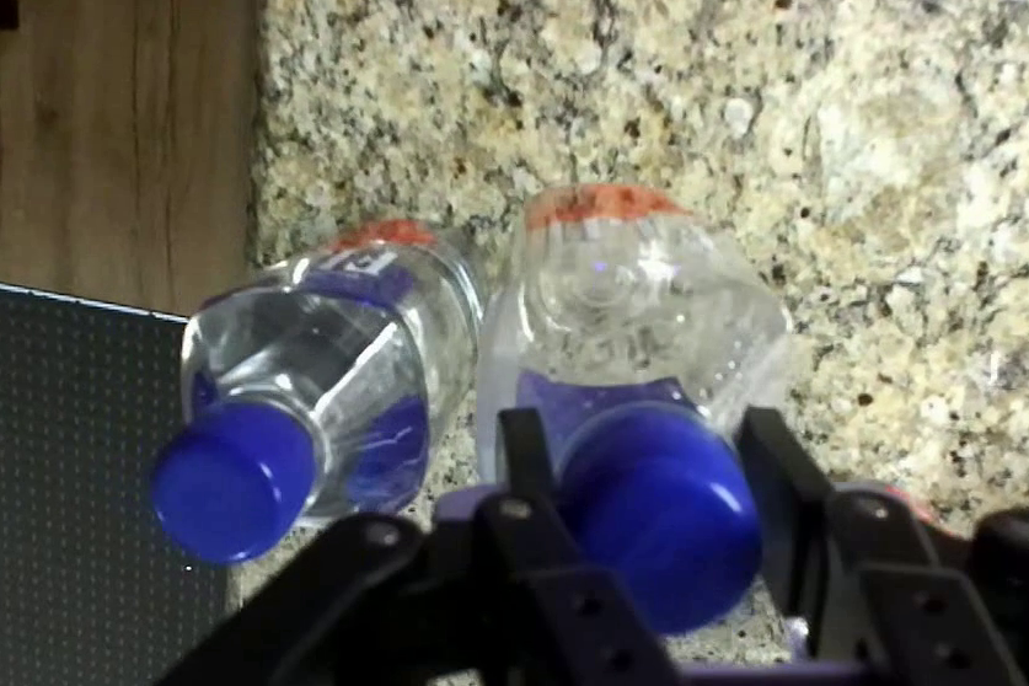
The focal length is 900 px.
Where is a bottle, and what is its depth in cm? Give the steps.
Position in the image: (638, 323)
Endpoints: (479, 383), (736, 422)
Apparent size = sqrt((736 - 479)^2 + (422 - 383)^2) = 260 px
True size: about 4.9 cm
Depth = focal length * true size / apparent size = 900 * 4.9 / 260 = 17.0 cm
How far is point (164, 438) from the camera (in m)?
1.389
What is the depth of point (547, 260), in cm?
18.0
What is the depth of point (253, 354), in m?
0.210
